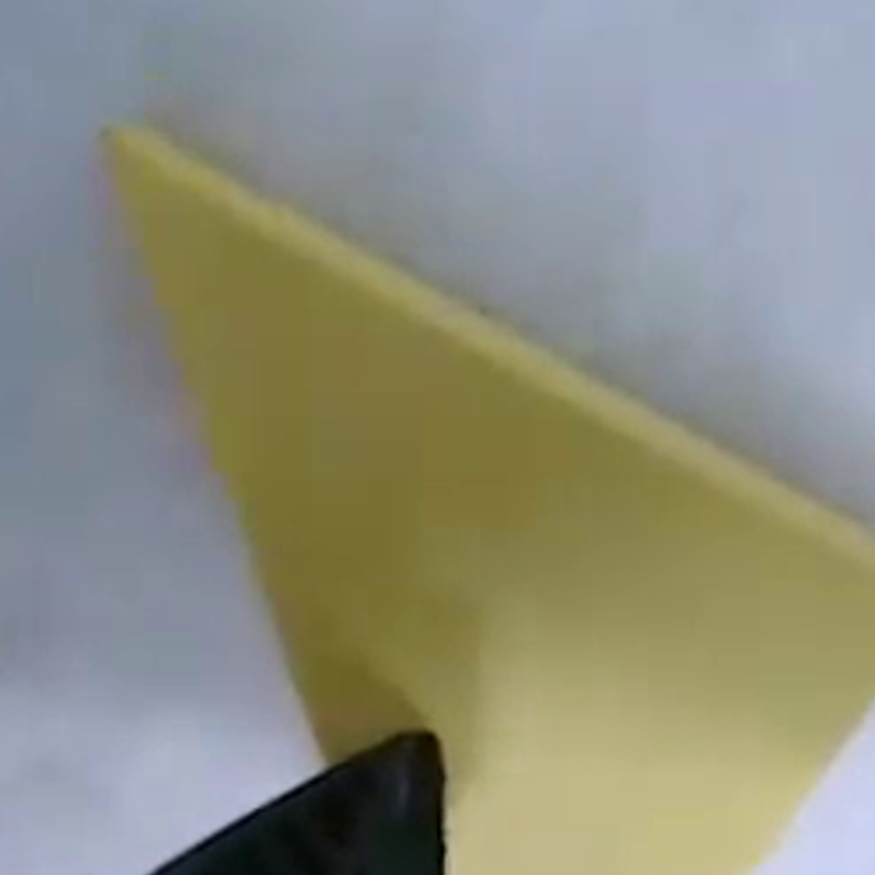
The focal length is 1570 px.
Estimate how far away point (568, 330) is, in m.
0.112
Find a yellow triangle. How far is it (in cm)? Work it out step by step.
Pixel: (516, 600)
Endpoints: (294, 677), (801, 493)
Apparent size = √((801 - 294)² + (677 - 493)²) = 539 px
Real size ≈ 4.1 cm
Depth = focal length × real size / apparent size = 1570 × 4.1 / 539 = 11.9 cm
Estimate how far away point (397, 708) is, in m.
0.121
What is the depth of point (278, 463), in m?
0.114
